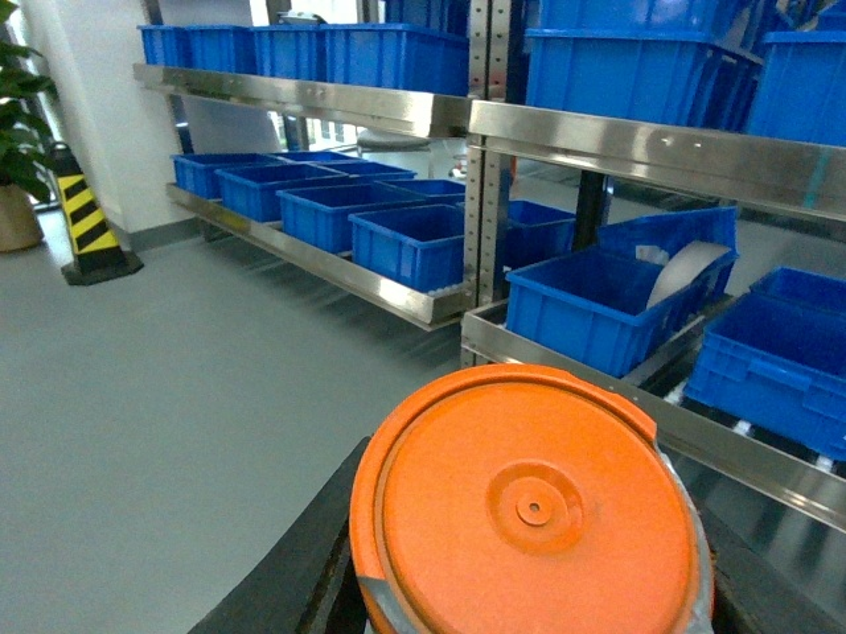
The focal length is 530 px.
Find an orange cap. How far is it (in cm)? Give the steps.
Position in the image: (518, 505)
Opposite edges: (352, 499), (685, 499)
Size in pixels = 685 - 352 = 333 px
Real size: about 4.1 cm
Distance = focal length * real size / size in pixels = 530 * 4.1 / 333 = 6.5 cm
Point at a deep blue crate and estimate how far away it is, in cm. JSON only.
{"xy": [384, 56], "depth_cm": 138.4}
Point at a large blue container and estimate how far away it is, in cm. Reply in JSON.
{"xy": [800, 102], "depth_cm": 82.1}
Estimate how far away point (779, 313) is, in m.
1.410
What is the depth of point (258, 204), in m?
2.167
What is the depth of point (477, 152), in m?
1.401
